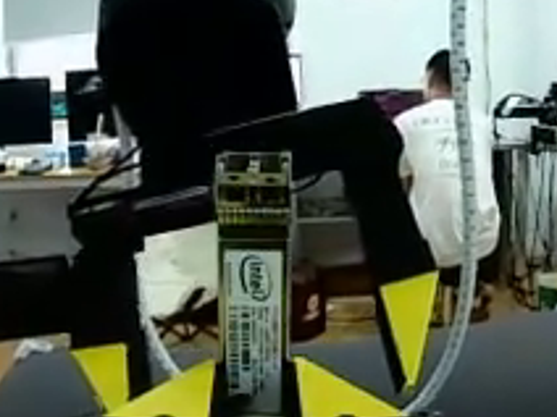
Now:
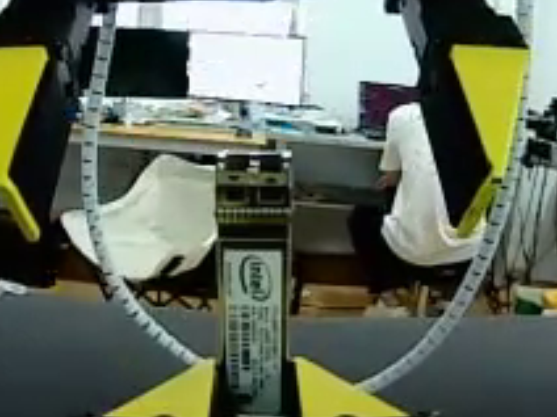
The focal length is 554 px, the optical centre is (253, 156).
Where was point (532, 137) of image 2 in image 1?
[535, 125]
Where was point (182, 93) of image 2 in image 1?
hidden
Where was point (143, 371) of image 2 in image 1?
hidden
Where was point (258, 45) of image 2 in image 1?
hidden
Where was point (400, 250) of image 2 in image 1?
hidden
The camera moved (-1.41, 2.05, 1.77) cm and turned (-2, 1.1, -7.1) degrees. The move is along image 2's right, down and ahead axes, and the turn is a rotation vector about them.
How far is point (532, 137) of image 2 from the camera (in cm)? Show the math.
Match in image 1: (535, 125)
Lens distortion: too large to triangulate
Depth by eye ≈ 227.0 cm
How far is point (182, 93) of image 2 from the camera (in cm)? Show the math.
Match in image 1: hidden, so can't triangulate
Depth by eye ≈ 262.7 cm
